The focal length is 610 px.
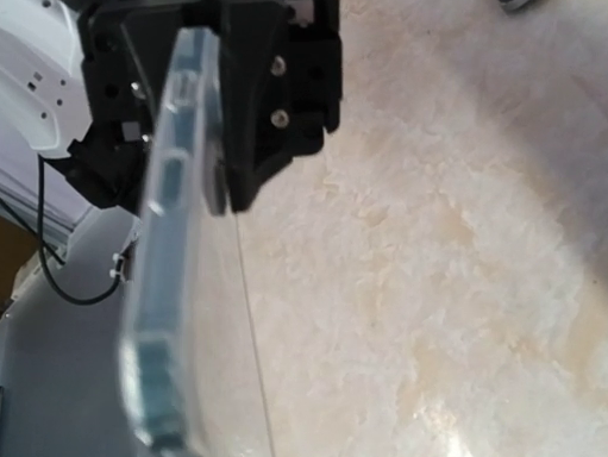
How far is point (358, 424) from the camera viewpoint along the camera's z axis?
334 mm

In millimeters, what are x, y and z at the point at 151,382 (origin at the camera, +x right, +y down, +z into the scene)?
(-21, 21, 80)

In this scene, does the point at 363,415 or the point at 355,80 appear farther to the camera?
the point at 355,80

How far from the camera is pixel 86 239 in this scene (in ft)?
2.618

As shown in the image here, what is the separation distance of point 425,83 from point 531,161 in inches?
5.19

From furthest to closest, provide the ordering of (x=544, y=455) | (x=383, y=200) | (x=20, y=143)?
(x=20, y=143) > (x=383, y=200) > (x=544, y=455)

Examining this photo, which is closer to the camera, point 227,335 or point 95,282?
point 227,335

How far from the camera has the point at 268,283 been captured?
0.461m

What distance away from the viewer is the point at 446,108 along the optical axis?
0.410 meters

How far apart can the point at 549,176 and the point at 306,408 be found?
20.0 centimetres

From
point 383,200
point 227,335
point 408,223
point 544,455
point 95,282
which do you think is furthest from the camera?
point 95,282

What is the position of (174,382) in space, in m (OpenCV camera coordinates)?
(-0.018, 0.021, 0.081)

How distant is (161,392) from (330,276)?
335mm

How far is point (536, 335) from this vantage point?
28.3 centimetres

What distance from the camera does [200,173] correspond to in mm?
120

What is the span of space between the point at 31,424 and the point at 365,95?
0.521m

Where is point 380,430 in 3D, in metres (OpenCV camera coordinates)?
(0.041, 0.110, 0.322)

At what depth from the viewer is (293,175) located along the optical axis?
508 mm

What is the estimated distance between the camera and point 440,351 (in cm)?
31.9

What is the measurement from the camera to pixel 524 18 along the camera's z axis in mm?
396

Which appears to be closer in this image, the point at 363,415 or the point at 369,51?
the point at 363,415

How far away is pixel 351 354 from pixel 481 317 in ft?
0.292

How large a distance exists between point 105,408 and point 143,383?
0.510 m
